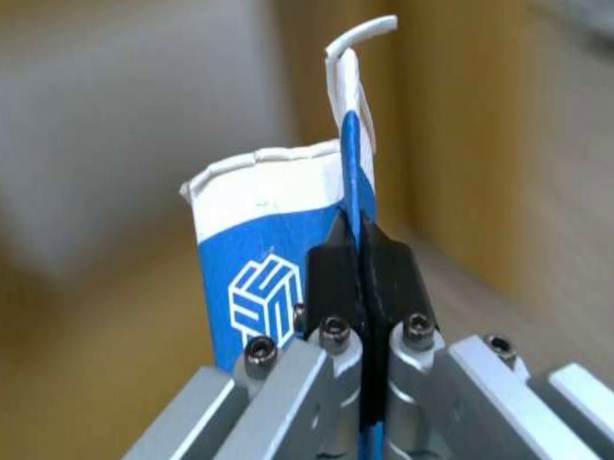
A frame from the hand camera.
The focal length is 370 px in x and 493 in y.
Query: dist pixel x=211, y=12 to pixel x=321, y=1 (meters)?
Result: 0.129 m
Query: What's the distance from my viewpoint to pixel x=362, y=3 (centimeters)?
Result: 45.6 cm
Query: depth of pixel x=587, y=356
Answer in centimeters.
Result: 43.7 cm
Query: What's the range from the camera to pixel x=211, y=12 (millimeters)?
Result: 400 mm
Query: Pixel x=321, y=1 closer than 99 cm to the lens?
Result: yes
